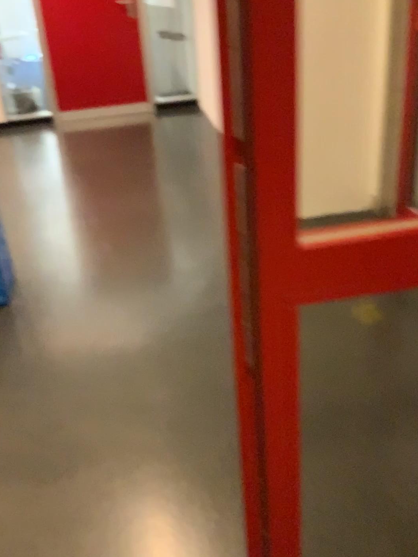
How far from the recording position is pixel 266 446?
1088 millimetres

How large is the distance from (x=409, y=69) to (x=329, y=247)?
2.55 m

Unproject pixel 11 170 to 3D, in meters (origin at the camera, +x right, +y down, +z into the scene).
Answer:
(-1.54, -0.84, 4.95)

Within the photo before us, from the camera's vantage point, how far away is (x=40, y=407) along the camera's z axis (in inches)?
93.8

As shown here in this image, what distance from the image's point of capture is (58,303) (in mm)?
3094

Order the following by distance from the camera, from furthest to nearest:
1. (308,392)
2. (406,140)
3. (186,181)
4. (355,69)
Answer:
1. (186,181)
2. (355,69)
3. (406,140)
4. (308,392)

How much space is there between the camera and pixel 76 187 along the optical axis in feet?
15.1

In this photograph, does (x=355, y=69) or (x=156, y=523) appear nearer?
(x=156, y=523)

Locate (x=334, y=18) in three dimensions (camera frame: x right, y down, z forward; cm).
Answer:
(65, -135, 338)

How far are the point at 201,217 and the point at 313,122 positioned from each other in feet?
2.90

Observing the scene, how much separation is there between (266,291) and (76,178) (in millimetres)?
4062

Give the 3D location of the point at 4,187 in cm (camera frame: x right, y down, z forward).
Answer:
(-146, -65, 456)

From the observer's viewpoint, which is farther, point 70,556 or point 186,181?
point 186,181

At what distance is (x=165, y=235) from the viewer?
374 cm

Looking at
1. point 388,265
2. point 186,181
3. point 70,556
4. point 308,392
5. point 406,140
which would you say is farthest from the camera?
point 186,181

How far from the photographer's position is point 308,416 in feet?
7.38

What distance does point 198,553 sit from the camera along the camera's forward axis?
1.74m

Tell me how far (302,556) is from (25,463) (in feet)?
3.12

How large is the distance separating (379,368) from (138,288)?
1.25m

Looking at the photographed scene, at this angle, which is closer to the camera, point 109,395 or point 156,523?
point 156,523

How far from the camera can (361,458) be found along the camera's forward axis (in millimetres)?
2074

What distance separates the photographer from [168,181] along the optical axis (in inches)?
184

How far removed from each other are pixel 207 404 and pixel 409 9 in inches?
82.7
